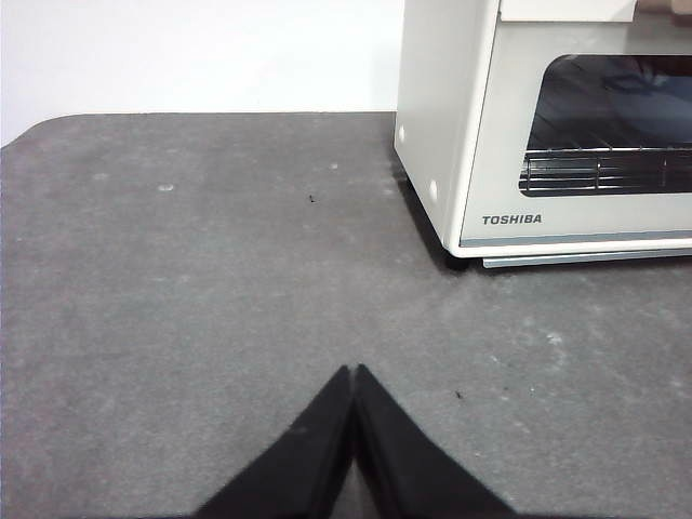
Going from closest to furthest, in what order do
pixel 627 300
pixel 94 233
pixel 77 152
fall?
pixel 627 300 → pixel 94 233 → pixel 77 152

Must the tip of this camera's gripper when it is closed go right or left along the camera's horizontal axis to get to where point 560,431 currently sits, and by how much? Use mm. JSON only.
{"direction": "right", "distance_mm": 106}

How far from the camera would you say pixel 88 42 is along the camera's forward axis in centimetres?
62.1

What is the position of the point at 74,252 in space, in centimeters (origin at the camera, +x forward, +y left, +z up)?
(38.4, 21.8, 0.6)

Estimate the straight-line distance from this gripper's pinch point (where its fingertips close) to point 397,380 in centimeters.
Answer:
16.4

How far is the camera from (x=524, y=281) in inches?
14.33

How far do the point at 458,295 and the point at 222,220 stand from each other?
217mm

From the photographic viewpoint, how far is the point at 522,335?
12.43 inches

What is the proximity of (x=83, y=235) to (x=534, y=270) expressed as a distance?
362mm

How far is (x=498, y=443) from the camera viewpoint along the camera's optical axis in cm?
24.8

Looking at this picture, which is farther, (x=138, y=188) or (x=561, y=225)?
(x=138, y=188)

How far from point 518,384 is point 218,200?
31.4 cm

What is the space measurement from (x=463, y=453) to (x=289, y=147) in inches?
16.98

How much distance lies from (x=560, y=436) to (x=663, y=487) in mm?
48

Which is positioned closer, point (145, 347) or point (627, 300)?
point (145, 347)

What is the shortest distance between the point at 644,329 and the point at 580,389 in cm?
8.2

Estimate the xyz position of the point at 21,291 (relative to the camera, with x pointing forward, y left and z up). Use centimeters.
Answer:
(34.1, 23.0, -2.2)

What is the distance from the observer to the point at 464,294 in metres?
0.350

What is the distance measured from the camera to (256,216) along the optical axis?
43.9 cm

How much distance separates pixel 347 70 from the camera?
0.673 metres

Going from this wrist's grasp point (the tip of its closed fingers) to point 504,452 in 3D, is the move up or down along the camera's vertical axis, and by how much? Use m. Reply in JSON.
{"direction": "down", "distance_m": 0.065}

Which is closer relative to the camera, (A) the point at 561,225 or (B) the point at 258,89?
(A) the point at 561,225

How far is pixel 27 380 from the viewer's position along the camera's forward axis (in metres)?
0.274

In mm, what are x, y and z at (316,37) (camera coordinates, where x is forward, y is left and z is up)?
(646, 49, 292)

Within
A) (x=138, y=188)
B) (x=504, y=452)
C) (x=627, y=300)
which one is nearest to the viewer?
(x=504, y=452)

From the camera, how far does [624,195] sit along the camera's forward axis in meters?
0.332

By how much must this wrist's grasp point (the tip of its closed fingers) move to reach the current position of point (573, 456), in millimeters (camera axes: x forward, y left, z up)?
(119, -107, -67)
